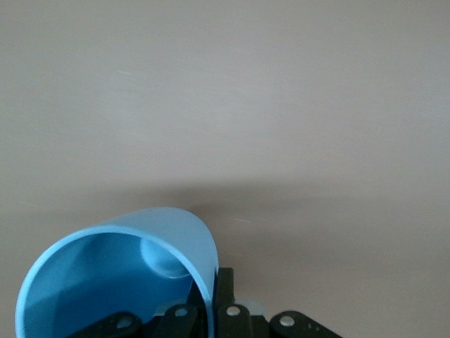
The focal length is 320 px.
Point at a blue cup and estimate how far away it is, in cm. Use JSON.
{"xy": [136, 263], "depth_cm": 20.5}
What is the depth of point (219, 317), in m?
0.113
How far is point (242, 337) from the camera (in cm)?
9.7
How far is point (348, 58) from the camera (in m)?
0.297
